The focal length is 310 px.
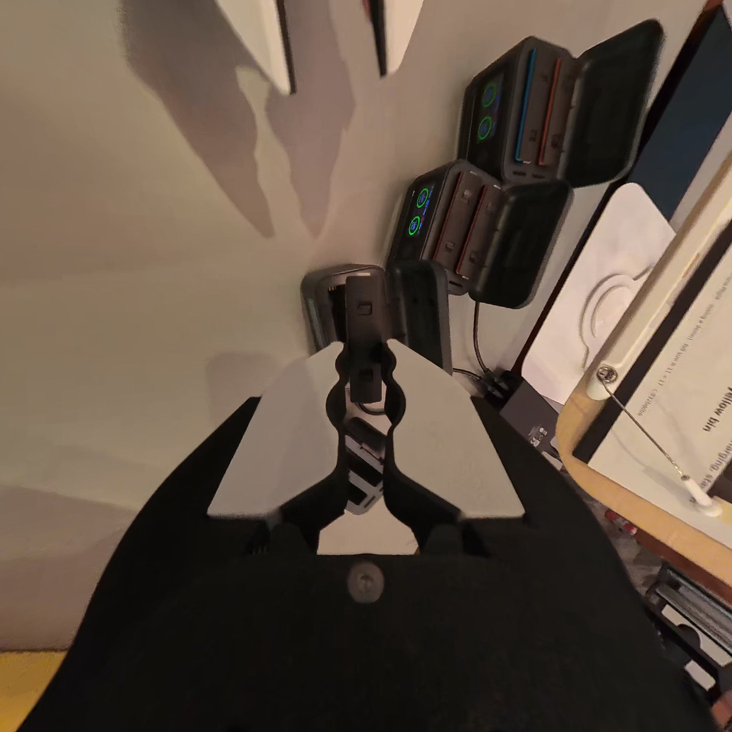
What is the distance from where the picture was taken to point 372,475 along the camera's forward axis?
0.241 m

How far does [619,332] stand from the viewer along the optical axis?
0.732 feet

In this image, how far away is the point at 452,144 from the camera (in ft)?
0.753

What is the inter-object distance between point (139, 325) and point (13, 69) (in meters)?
0.126

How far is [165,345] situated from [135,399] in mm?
42

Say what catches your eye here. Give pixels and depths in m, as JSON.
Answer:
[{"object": "open charger", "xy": [317, 305], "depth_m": 0.181}, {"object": "black battery", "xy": [363, 317], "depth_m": 0.129}]

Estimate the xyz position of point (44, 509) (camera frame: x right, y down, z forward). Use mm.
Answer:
(-215, 96, 205)

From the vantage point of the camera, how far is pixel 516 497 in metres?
0.066

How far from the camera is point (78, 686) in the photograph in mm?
42

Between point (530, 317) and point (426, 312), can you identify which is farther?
point (530, 317)

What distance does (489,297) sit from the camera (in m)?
0.212

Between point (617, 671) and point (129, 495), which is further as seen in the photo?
point (129, 495)

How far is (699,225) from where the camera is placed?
0.198m

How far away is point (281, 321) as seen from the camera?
225 millimetres

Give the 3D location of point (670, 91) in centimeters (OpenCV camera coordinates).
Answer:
(29.0, -26.1, 29.2)

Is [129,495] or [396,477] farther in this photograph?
[129,495]

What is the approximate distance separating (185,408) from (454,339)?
22.8cm

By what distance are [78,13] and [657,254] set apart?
0.509 metres
